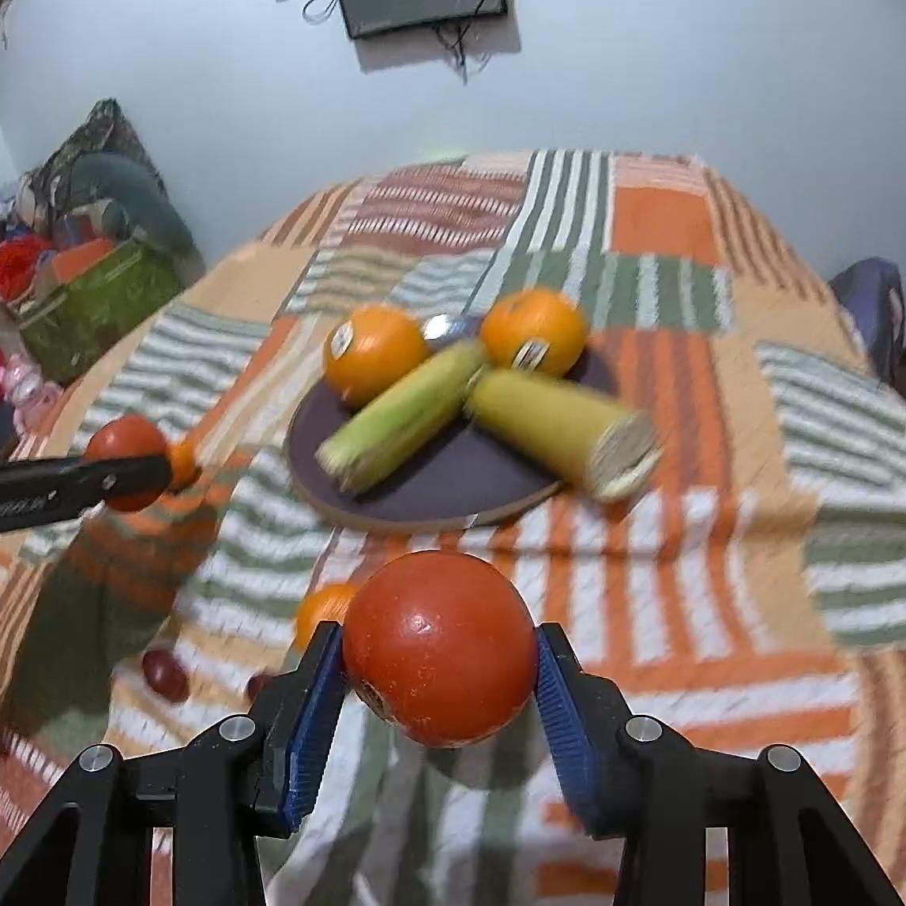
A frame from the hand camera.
Input: Would it be a mistake to describe the green-yellow corn cob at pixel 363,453 as being to the right of the small dark red fruit at pixel 166,677 in this photo?
Output: no
Input: Suppose the picture is drawn on a screen starting at its top row. Which shows up first, the green-yellow corn cob or the small dark red fruit at pixel 166,677?
Output: the green-yellow corn cob
Input: If this image were rotated 180 degrees, on which side of the green-yellow corn cob would the small dark red fruit at pixel 166,677 be, right or left?
Output: right
